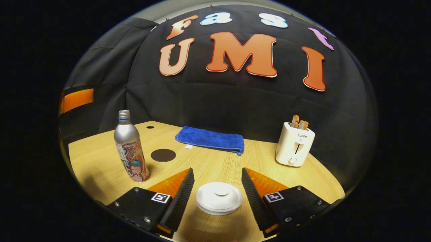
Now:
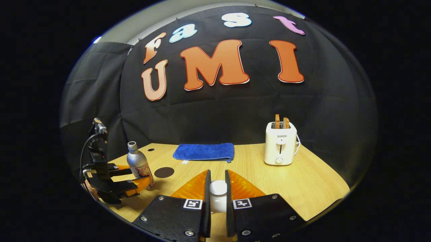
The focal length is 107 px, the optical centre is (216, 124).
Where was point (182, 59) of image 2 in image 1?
[211, 40]
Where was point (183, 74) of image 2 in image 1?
[208, 54]
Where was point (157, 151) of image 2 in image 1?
[157, 130]
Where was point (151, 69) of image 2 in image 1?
[173, 45]
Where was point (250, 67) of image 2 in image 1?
[279, 64]
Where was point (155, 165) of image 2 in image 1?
[153, 145]
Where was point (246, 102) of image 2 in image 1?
[268, 96]
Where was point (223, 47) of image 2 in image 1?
[257, 39]
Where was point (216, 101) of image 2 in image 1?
[237, 88]
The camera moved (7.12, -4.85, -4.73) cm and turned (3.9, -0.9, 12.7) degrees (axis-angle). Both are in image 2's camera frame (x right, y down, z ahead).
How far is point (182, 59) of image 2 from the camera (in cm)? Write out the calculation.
Match in image 1: (211, 40)
Lens distortion: too large to triangulate
Estimated depth ≈ 52.6 cm
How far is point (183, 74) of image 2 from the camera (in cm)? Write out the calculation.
Match in image 1: (208, 54)
Lens distortion: too large to triangulate
Estimated depth ≈ 55.9 cm
